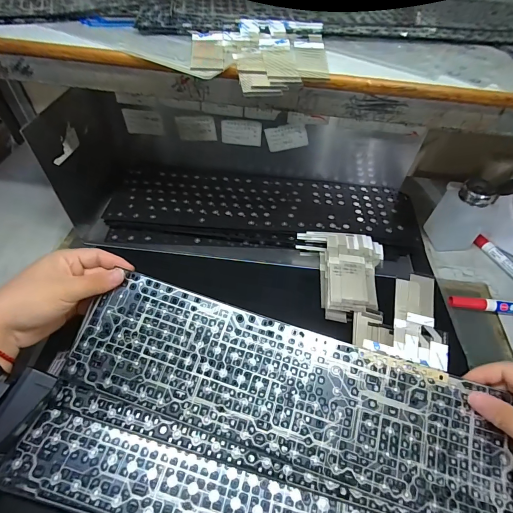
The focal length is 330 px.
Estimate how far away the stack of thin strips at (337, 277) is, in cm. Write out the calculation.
Edge pixels: (340, 233), (340, 322)
Physical size ~ 11.5 cm
Size in pixels = 322 - 233 = 89 px
Depth = focal length * physical size / size in pixels = 330 * 11.5 / 89 = 42.6 cm
